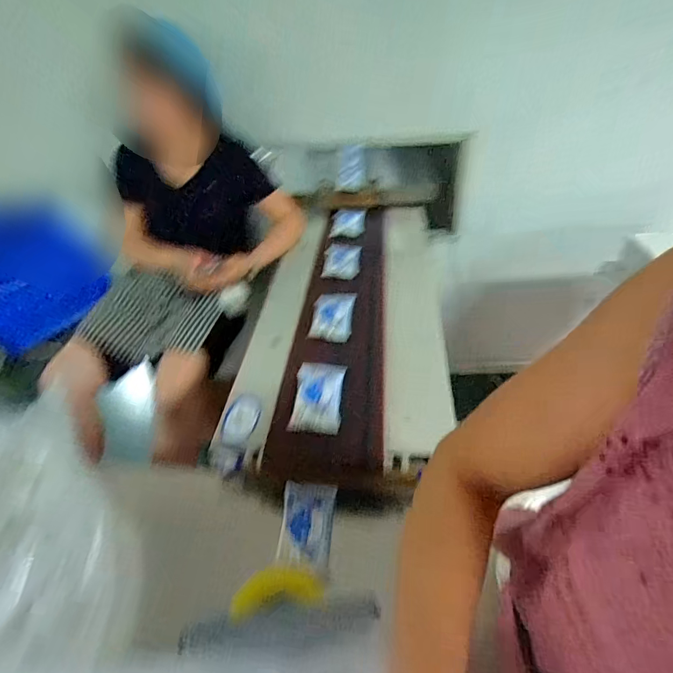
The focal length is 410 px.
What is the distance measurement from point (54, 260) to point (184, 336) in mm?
1038

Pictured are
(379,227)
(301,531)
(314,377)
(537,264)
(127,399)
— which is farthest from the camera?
(537,264)

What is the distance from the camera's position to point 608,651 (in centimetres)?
23.3

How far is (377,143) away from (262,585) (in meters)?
1.11

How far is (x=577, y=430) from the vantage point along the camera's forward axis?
28.1 centimetres

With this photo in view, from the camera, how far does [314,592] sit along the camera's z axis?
1.852 feet

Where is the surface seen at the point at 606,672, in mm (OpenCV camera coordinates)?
(155, 194, 238)

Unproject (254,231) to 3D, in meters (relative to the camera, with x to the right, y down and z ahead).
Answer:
(-0.252, -0.324, 1.273)

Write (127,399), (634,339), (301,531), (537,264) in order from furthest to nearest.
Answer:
1. (537,264)
2. (127,399)
3. (301,531)
4. (634,339)

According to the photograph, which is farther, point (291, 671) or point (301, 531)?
point (301, 531)

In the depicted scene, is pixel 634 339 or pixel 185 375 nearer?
pixel 634 339

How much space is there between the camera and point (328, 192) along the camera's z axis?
4.384 feet

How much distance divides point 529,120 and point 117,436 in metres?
1.43

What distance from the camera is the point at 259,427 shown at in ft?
2.32

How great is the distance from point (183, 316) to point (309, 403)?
613mm

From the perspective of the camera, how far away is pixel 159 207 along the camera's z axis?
1.21 m

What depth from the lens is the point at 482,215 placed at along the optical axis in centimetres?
141.2

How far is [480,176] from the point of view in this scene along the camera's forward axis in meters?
1.30

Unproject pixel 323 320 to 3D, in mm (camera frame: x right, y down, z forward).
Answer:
(-29, -35, 907)

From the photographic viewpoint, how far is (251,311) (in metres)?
1.22

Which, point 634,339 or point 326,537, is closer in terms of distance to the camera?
point 634,339

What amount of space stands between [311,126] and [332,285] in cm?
42.6

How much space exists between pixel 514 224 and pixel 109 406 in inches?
57.04
